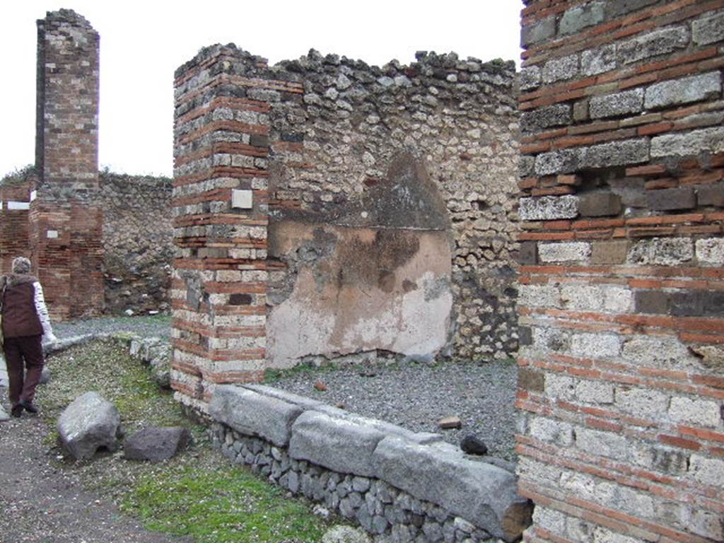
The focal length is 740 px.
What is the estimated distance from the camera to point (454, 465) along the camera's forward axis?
4309 millimetres

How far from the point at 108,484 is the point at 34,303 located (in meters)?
2.74

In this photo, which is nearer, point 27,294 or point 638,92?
point 638,92

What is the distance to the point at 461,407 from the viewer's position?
6.29 metres

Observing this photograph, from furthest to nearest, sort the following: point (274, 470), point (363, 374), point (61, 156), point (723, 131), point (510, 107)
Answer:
point (61, 156)
point (510, 107)
point (363, 374)
point (274, 470)
point (723, 131)

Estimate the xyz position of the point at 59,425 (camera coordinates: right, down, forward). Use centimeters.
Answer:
(-282, 144, 688)

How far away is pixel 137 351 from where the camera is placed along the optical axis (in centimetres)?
990

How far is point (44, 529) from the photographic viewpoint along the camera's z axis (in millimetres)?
5223

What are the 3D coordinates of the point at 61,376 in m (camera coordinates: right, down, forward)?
(-3.94, 1.37, 9.65)

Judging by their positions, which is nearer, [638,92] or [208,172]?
[638,92]

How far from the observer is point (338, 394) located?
6.75 m

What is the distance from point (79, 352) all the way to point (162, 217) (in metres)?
8.68

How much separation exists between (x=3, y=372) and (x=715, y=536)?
30.0 ft

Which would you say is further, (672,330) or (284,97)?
(284,97)

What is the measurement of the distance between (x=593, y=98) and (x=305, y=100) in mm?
4818

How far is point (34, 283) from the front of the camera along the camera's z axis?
316 inches

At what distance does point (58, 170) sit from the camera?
1645 cm

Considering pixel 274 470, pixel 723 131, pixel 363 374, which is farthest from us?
pixel 363 374

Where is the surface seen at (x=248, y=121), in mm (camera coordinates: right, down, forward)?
(-1080, -1430, 7020)

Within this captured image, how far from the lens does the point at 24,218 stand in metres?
17.5

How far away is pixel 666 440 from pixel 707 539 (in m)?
0.43

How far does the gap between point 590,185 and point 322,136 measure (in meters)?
4.76

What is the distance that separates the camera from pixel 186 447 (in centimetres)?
673
